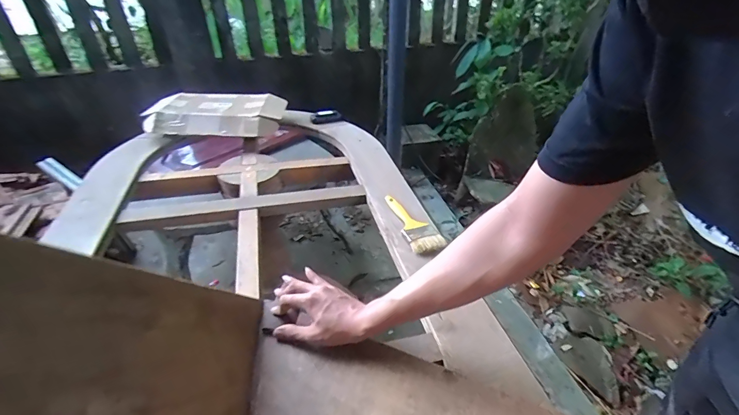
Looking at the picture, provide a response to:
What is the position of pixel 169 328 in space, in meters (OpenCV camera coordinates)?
(-0.214, 0.129, 0.394)

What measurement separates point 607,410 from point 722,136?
48.66 inches

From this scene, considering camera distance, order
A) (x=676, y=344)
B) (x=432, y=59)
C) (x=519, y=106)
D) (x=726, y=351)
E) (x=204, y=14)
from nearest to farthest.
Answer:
(x=726, y=351) < (x=676, y=344) < (x=519, y=106) < (x=204, y=14) < (x=432, y=59)

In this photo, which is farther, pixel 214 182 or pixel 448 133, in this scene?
pixel 448 133

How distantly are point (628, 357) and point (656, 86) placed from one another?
53.82 inches

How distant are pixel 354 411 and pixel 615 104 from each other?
44.5 centimetres

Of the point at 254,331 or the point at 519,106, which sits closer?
the point at 254,331

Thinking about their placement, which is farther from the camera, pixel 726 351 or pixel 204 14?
pixel 204 14

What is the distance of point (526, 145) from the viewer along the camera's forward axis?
1.840 metres

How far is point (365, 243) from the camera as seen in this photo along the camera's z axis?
179.4 centimetres

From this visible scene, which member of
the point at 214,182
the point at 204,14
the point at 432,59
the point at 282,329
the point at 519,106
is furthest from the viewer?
the point at 432,59

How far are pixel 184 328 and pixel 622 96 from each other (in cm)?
48.0

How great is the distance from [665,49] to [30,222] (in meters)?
1.803

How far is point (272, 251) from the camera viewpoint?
1217mm

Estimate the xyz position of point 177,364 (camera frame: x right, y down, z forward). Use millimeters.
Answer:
(-202, 165, 389)

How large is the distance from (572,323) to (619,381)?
0.743 ft

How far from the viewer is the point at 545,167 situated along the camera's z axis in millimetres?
355

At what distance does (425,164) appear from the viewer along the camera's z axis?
219.5 centimetres

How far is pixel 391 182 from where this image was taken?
3.052 feet

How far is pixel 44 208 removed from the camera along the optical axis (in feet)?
4.632

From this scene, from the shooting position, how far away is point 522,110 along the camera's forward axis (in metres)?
1.702

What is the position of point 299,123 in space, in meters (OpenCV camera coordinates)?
(-0.236, -0.285, 1.253)

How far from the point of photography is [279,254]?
49.30 inches
